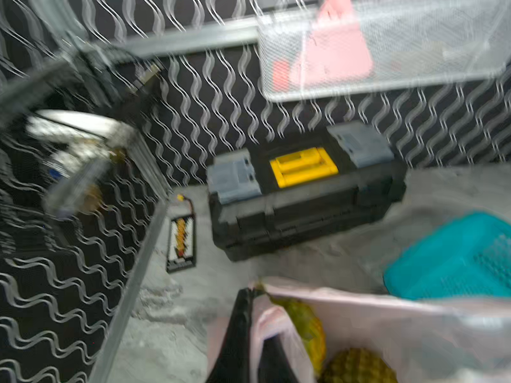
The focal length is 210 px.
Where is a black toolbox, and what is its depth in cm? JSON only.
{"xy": [259, 224], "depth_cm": 39.3}
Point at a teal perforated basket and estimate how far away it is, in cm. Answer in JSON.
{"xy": [478, 257], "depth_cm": 43.9}
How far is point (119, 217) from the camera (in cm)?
49.1
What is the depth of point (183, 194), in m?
0.682
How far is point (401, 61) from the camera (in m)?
0.330
